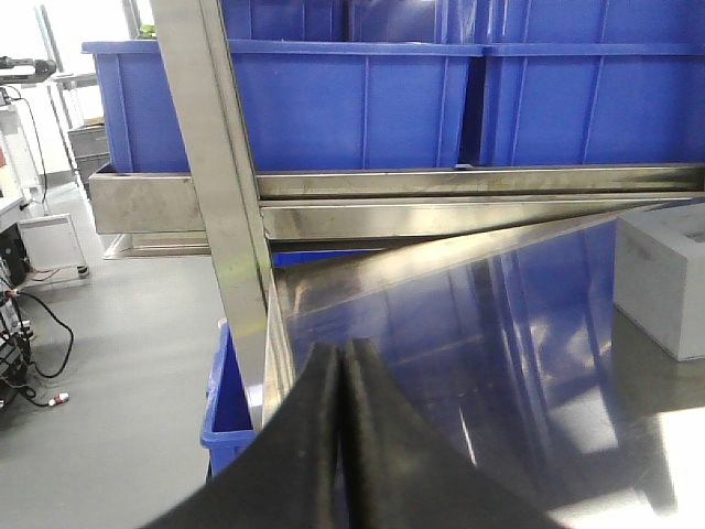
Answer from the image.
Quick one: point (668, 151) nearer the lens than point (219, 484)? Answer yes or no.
No
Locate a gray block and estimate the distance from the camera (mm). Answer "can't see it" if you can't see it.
(661, 281), 391 mm
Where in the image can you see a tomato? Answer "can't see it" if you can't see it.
can't see it
